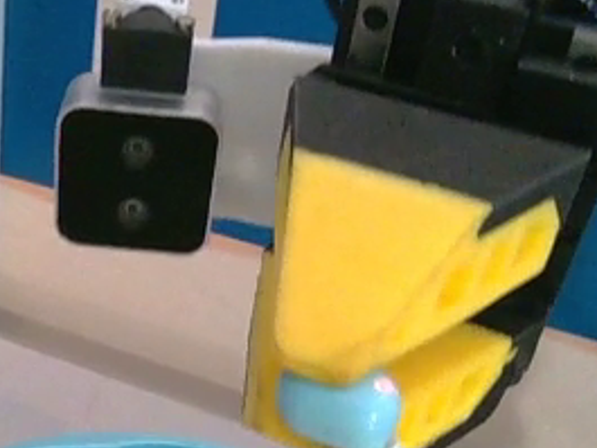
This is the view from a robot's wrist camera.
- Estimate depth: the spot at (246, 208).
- 9 inches
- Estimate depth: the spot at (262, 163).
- 9 inches
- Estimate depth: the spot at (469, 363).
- 7 inches
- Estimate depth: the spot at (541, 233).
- 7 inches
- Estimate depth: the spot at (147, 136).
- 9 inches
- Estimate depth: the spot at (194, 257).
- 31 inches
